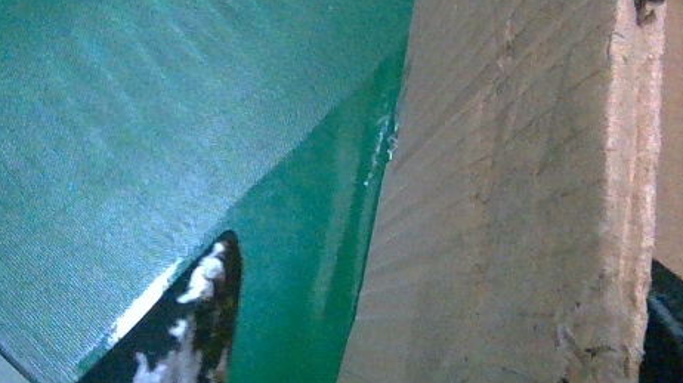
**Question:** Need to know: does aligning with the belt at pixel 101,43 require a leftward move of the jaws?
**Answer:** Yes.

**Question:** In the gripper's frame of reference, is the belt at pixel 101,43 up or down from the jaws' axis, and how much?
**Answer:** 4.1 centimetres down.

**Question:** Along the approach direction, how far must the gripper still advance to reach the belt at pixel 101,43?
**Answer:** 18.1 centimetres.

